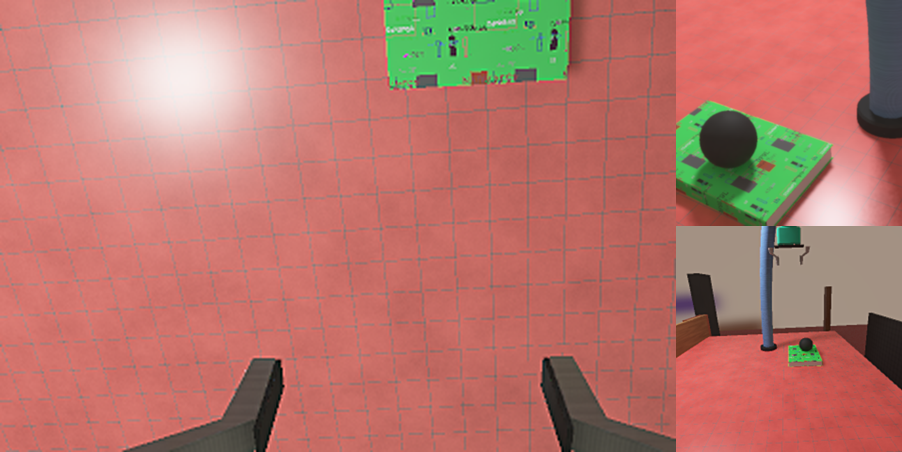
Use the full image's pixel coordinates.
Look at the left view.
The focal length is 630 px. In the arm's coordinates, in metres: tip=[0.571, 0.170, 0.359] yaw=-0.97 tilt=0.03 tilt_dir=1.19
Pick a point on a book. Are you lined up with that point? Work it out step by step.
Book: at (465, 1)
Spot straight below the gripper: (415, 108)
Gap right in the picture ≈ 0.038 m
Gap up in the picture ≈ 0.084 m
Picture right, in the arm's axes = (cos(yaw), sin(yaw)) = (cos(-0.97), sin(-0.97)) = (0.565, -0.825)
Picture up, in the arm's axes = (-sin(yaw), cos(yaw)) = (0.825, 0.565)
Move = gap right × picture right + gap up × picture up = 0.038 × (0.565, -0.825) + 0.084 × (0.825, 0.565) = (0.091, 0.016) m
New position = tip + move = (0.571, 0.170) + (0.091, 0.016) = (0.662, 0.186) m
Length of the move = √(0.091² + 0.016²) = 0.092 m
Lined up (within 0.02 m)? 0.092 ≥ 0.02, so no
